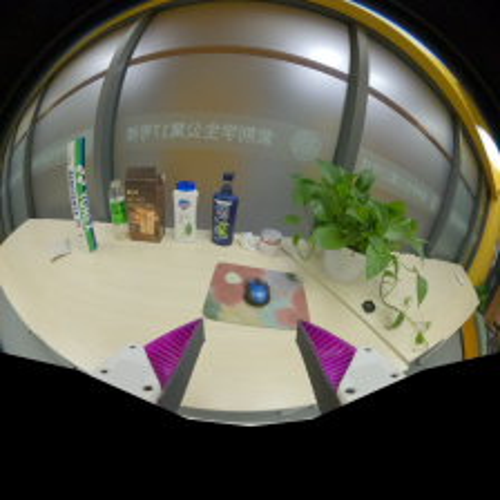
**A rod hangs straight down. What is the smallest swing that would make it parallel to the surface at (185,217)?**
~1 deg.

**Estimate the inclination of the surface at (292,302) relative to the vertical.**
~89 deg.

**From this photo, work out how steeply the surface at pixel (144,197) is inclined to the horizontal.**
~90 deg.

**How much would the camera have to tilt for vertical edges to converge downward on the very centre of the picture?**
~57 deg.

